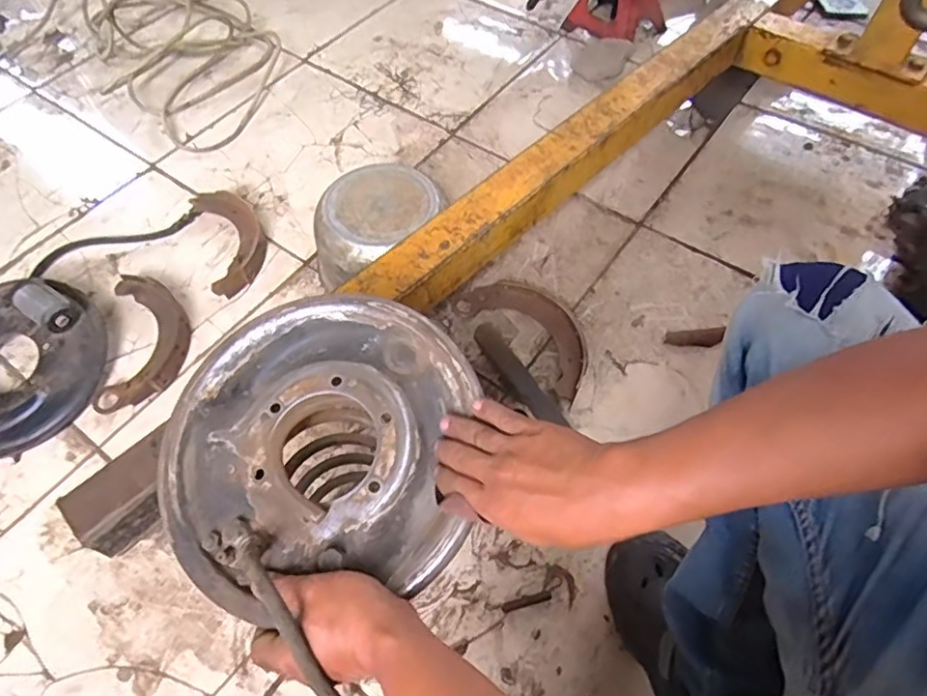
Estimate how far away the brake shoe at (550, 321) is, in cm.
90.5
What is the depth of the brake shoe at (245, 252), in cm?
99.9
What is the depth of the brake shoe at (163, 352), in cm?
89.4
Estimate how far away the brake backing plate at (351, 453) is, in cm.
48.8
